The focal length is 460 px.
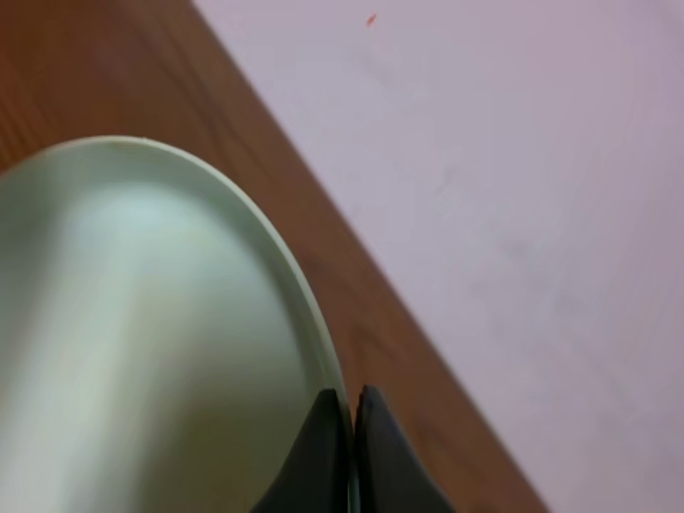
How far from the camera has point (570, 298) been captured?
437mm

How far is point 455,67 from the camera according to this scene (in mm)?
439

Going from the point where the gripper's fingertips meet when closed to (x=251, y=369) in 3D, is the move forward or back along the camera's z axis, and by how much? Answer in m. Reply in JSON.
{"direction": "forward", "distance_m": 0.029}

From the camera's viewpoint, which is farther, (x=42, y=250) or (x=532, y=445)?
(x=532, y=445)

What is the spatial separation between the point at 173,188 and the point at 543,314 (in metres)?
0.41

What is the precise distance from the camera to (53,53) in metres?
0.40

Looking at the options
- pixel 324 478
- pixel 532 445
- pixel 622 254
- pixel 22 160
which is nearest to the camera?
pixel 324 478

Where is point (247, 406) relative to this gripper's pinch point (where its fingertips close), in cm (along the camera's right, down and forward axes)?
(-2.4, 0.6, 2.8)

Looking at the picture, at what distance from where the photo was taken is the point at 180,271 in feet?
0.44

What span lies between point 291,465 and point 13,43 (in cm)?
46.1

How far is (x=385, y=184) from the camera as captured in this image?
51.0 cm

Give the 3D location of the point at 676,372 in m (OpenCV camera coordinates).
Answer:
(0.295, 0.103, 0.407)

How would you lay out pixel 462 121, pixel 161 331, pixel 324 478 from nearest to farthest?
pixel 324 478, pixel 161 331, pixel 462 121

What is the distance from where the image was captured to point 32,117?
0.35m

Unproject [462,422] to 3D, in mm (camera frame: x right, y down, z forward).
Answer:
(127, 176, 490)

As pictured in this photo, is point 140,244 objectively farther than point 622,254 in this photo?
No

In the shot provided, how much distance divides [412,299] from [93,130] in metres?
0.36

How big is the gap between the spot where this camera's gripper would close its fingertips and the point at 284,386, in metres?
0.03

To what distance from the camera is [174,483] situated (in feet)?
0.41

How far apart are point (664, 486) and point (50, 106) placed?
643 mm

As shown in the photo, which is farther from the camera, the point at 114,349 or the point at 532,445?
the point at 532,445

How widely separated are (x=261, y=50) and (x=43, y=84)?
25.4 centimetres

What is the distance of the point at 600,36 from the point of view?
37.3cm

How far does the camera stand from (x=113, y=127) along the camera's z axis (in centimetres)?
40.1

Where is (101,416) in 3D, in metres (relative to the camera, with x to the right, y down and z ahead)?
(-0.074, 0.050, 0.141)

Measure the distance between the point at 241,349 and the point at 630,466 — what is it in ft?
1.58

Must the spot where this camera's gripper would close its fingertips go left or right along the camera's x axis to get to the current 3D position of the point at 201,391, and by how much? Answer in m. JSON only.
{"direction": "left", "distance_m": 0.038}
